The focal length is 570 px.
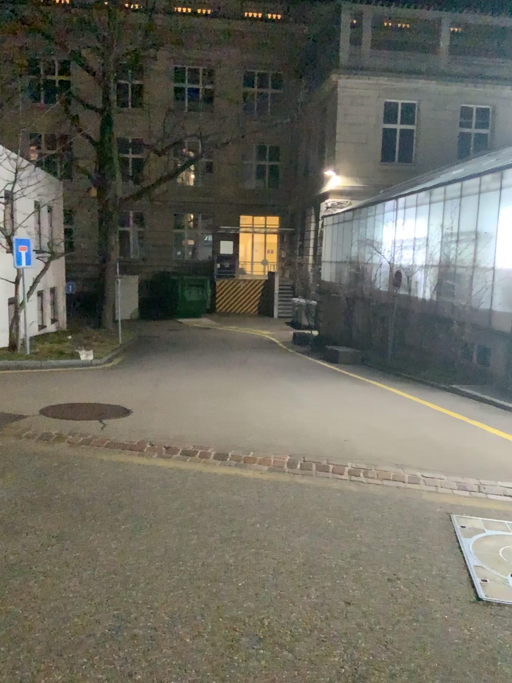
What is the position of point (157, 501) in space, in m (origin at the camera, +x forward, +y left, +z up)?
(3.99, 0.69, -1.18)

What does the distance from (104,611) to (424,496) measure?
2590 millimetres

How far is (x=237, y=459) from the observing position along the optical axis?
491cm

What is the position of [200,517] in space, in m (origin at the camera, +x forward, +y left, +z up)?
(3.79, 0.37, -1.22)

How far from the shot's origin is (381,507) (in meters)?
4.12

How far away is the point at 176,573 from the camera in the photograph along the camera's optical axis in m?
3.08

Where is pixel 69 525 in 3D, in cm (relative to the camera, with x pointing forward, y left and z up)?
(355, 116, -120)

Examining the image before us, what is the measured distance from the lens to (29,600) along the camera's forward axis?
2.76 metres

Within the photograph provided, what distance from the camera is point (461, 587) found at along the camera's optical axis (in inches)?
123

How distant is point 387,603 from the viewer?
292 cm

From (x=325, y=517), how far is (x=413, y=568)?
763 millimetres

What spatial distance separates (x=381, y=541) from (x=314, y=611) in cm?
92

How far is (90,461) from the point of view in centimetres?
466

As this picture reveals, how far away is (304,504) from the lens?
411cm

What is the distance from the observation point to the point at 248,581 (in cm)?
305
